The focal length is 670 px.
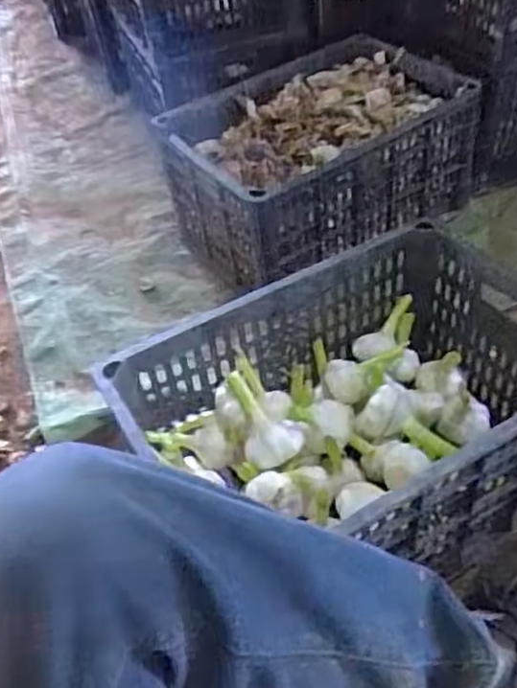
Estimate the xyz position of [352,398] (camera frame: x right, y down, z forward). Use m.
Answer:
(0.118, 0.068, 0.835)

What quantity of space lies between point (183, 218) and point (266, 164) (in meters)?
0.188

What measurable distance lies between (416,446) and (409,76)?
716 millimetres

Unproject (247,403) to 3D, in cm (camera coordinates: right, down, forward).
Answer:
(-1.2, 6.8, 76.3)

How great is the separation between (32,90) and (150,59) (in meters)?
0.663

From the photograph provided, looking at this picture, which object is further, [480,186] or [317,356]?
[480,186]

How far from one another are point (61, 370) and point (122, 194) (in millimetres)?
458

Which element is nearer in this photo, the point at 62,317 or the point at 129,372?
the point at 129,372

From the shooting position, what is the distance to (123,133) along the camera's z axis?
1.483 m

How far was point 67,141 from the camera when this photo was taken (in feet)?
4.991

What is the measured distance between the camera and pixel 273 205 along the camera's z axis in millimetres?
937

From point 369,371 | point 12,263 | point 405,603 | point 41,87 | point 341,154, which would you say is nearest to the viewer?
point 405,603

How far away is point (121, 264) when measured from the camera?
3.869 feet

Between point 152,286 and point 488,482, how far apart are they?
66.9 centimetres

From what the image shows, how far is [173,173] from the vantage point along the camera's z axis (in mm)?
1098

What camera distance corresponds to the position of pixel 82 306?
111.1 cm

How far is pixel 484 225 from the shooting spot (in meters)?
1.192

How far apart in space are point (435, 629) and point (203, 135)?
2.924ft

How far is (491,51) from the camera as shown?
3.580ft

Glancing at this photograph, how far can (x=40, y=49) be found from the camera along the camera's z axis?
1.867 m

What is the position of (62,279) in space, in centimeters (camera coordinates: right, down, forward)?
(-34.2, -11.3, 117.7)

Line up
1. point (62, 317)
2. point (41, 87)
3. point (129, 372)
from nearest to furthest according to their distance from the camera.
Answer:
1. point (129, 372)
2. point (62, 317)
3. point (41, 87)

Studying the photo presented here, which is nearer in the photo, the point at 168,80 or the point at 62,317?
the point at 62,317
